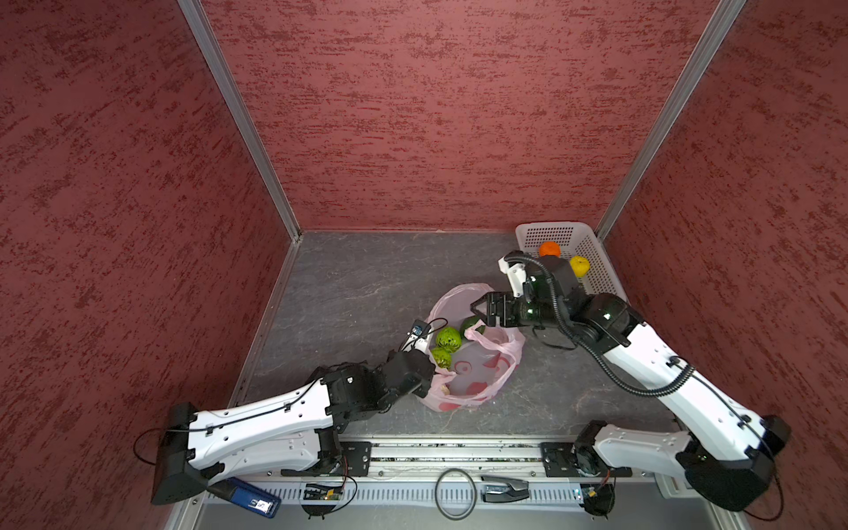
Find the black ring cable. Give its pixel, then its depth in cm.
(456, 468), 74.7 cm
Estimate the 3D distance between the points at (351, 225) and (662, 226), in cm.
105.2
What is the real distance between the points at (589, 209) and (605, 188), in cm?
9.5
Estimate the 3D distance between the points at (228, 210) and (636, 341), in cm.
99.3
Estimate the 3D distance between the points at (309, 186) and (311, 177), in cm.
3.9
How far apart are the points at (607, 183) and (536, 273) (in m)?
0.804
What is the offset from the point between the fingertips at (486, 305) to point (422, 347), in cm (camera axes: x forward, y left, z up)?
-5.5, 13.8, -7.7
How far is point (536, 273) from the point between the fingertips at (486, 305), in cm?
20.9
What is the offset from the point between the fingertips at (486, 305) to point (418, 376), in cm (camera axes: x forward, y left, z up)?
-17.6, 14.0, -9.1
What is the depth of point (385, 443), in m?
0.787
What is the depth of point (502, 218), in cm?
121.9
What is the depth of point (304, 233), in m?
1.250
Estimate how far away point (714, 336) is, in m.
0.773
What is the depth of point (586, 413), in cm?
83.0
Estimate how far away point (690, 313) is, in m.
0.847
